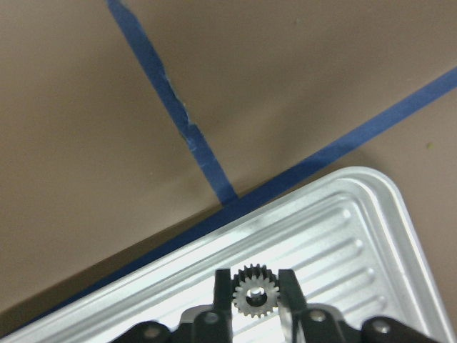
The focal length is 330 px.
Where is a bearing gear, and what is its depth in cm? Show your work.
Location: (255, 289)
Edges: (233, 291), (278, 291)
Apparent span = 278 - 233 = 45 px
True span ≈ 1.8 cm
Distance = focal length × true span / apparent span = 330 × 1.8 / 45 = 13.2 cm
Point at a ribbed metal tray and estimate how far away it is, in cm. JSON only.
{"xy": [341, 230], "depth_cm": 19.1}
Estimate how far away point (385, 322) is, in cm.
10.5
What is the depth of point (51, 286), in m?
0.183
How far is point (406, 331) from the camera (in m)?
0.101
